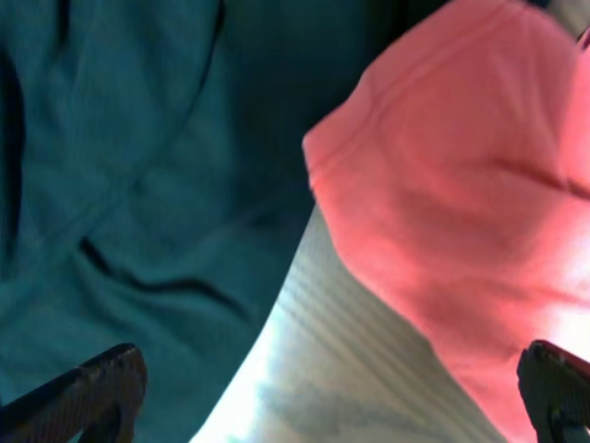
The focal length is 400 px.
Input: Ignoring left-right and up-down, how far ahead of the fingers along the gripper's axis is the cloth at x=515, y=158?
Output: Looks like 126 mm.
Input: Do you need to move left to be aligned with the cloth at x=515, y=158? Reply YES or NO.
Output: NO
